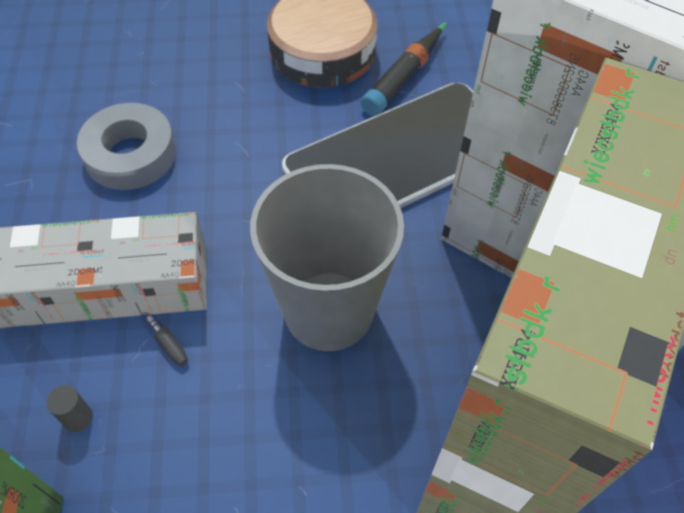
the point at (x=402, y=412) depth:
416mm
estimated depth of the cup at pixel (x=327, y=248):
442mm
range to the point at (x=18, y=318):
436mm
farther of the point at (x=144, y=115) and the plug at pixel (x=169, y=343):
the point at (x=144, y=115)
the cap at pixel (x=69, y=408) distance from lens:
386mm
